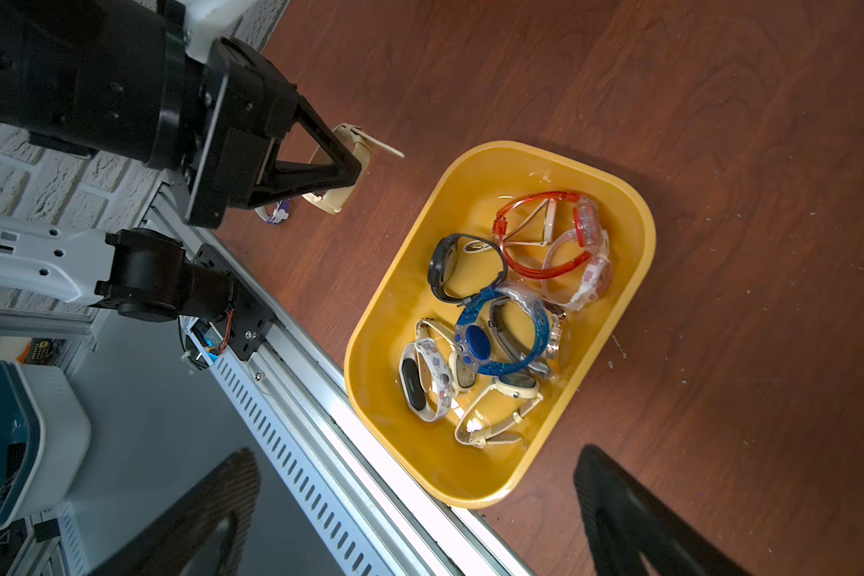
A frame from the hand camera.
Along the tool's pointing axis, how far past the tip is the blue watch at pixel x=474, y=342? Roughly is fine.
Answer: 6 inches
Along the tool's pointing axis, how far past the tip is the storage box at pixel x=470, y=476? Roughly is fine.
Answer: 4 inches
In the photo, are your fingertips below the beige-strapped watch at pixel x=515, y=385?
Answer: yes
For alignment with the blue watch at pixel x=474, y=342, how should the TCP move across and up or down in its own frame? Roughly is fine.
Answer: right by 2 inches; down by 3 inches
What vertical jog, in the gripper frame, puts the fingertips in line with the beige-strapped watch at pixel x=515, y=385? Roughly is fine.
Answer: down by 4 inches
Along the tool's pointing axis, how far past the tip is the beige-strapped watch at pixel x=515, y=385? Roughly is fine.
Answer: 5 inches
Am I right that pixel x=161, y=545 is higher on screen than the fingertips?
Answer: no
